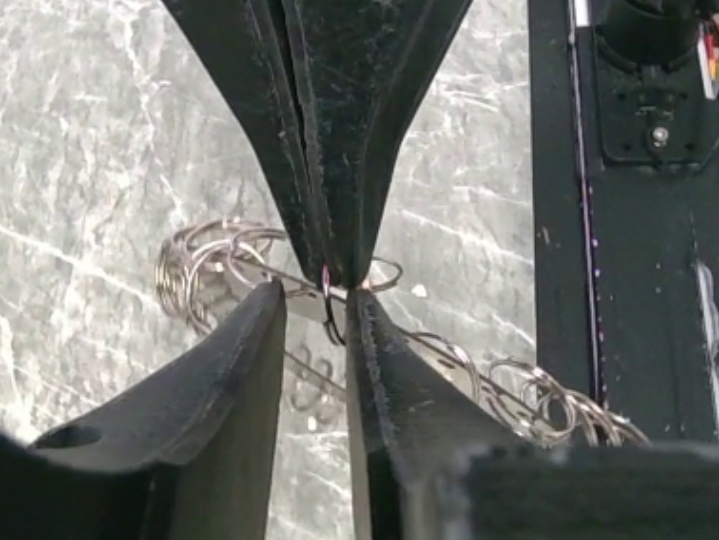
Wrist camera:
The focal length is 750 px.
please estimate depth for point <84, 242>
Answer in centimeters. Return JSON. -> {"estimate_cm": 52.5}
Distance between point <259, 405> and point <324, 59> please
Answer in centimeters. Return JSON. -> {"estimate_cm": 5.0}
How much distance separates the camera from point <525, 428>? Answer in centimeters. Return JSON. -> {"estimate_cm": 44.3}
